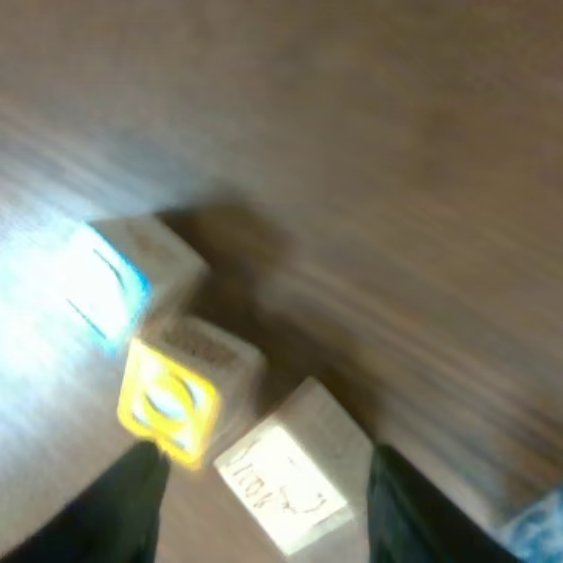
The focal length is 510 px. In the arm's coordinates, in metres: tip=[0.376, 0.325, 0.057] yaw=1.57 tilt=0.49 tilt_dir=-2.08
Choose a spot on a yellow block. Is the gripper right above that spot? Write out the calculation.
Yellow block: pixel (169, 399)
Spot straight below the gripper: (352, 359)
Offset right in the picture ≈ -0.045 m
Offset up in the picture ≈ -0.010 m
Picture right, in the arm's axes = (cos(yaw), sin(yaw)) = (cos(1.57), sin(1.57)) = (0.001, 1.000)
Picture up, in the arm's axes = (-sin(yaw), cos(yaw)) = (-1.000, 0.001)
Move = offset right × picture right + offset up × picture up = -0.045 × (0.001, 1.000) + (-0.010) × (-1.000, 0.001) = (0.010, -0.045) m
Target = tip + move = (0.376, 0.325) + (0.010, -0.045) = (0.386, 0.280) m
Distance to move = √(0.010² + (-0.045)²) = 0.046 m
Lined up (within 0.02 m)? 0.046 ≥ 0.02, so no
